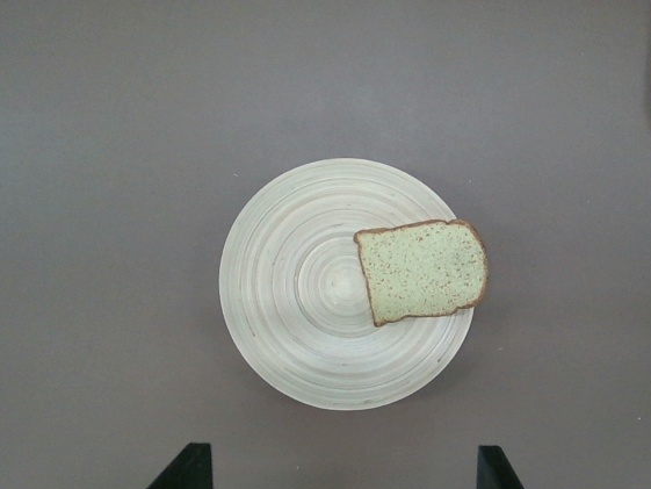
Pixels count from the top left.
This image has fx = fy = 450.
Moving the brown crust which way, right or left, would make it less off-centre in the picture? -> Left
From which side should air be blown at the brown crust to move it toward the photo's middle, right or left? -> Right
